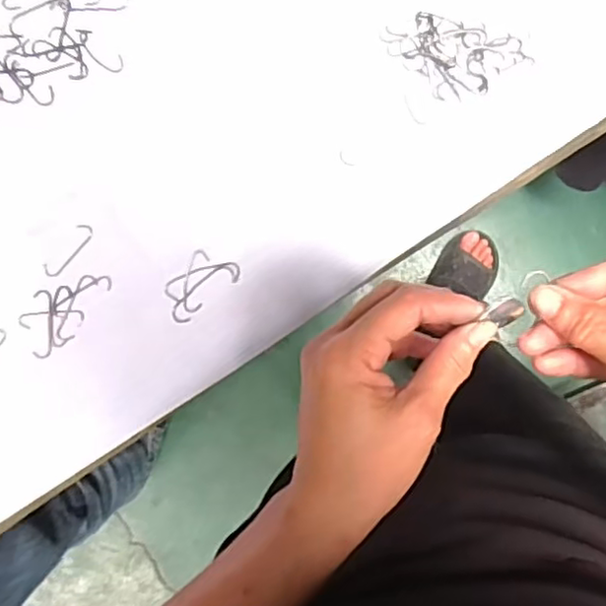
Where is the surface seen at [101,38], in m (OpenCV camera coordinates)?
(-0.137, -0.180, 0.438)

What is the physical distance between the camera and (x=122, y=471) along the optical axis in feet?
3.309

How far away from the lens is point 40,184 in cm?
44.3

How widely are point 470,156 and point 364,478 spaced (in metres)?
0.244

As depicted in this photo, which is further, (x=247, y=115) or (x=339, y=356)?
(x=247, y=115)

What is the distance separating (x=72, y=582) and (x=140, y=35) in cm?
112.4

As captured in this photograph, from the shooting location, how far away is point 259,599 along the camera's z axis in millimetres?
269

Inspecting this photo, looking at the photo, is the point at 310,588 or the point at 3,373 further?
the point at 3,373

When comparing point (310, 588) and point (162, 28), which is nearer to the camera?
point (310, 588)

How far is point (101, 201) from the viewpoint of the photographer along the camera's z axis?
1.445ft

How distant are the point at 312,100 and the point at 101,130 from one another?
144 mm

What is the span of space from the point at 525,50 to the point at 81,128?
0.304 meters

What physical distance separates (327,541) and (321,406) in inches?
2.13

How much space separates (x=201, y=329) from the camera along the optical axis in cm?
42.8

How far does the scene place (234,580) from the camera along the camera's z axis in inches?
10.82

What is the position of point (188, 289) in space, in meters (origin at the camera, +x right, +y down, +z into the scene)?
(-0.074, -0.010, 0.433)

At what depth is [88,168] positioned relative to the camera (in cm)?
44.2

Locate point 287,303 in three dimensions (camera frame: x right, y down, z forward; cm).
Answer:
(-1.0, 0.0, 42.6)

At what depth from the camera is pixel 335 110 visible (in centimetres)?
42.8

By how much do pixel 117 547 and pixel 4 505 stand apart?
91.6 centimetres

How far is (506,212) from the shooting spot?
1.203 meters
